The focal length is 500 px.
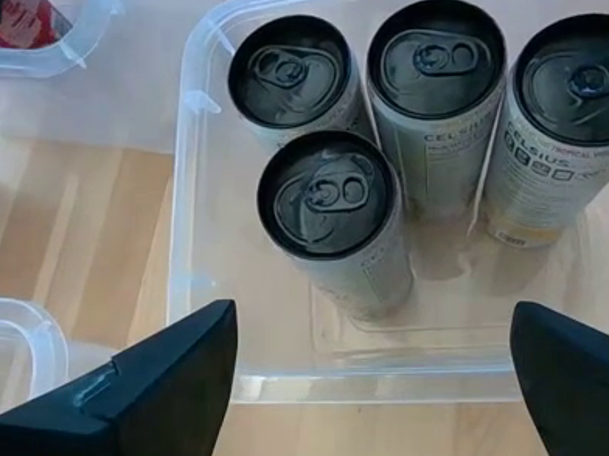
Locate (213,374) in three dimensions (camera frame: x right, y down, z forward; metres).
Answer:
(-0.016, 0.026, 0.090)

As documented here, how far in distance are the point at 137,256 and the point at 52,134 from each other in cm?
14.8

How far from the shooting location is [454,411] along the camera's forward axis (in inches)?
12.27

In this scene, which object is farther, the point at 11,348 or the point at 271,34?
the point at 11,348

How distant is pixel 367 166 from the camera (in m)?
0.194

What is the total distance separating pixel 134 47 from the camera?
443 millimetres

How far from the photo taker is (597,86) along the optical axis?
18.6 cm

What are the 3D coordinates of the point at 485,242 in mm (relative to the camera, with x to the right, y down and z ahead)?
(123, 10, 338)

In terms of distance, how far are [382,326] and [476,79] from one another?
18.7 cm

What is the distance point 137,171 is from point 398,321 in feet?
0.799

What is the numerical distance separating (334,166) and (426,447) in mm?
207

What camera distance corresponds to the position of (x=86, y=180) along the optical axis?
16.83 inches

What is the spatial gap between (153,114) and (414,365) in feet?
0.944

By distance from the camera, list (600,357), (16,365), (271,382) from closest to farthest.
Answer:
(600,357) → (271,382) → (16,365)

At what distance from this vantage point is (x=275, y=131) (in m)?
0.211

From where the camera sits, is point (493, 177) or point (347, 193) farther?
point (493, 177)

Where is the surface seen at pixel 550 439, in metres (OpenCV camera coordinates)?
(0.044, 0.038, 0.088)

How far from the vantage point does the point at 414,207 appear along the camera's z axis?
0.948ft

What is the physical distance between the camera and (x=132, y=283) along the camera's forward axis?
0.389 metres

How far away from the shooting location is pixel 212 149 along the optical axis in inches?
9.30

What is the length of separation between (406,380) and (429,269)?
0.156 metres

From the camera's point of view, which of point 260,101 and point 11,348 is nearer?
point 260,101

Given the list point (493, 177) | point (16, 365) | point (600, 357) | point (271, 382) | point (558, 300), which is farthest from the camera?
point (16, 365)
